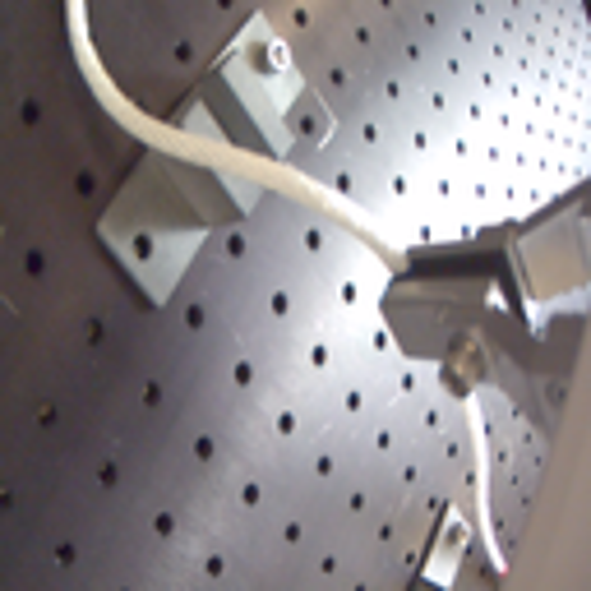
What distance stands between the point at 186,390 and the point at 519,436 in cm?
22.3

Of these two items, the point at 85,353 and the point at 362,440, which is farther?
the point at 362,440

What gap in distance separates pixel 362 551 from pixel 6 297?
0.163 m

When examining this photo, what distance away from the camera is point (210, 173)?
135mm

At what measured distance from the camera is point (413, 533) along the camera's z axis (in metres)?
0.225

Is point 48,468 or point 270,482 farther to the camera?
point 270,482

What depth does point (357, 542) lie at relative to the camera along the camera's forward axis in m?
0.203

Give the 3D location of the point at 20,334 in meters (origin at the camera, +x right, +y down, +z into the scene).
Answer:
(-0.081, 0.008, 0.125)

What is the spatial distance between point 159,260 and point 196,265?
0.59 inches

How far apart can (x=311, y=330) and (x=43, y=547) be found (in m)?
0.113

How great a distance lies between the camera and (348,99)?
197 mm

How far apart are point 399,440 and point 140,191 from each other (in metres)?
0.141

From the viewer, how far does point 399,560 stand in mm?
219

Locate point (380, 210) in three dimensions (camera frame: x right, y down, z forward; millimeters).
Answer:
(35, -29, 208)

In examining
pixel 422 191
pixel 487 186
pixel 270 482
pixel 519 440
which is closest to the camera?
pixel 270 482

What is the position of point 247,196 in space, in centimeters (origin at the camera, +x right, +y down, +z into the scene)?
(-1.5, -2.2, 13.9)

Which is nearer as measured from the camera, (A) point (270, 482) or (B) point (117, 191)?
(B) point (117, 191)

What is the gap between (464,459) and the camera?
0.249m

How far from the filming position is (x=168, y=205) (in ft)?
0.487

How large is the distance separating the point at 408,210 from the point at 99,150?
0.138 metres

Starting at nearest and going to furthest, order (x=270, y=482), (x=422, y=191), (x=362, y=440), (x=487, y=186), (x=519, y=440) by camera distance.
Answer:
(x=270, y=482)
(x=362, y=440)
(x=422, y=191)
(x=487, y=186)
(x=519, y=440)

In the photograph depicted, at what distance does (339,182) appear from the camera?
20.3cm

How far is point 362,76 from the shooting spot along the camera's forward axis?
0.660 ft
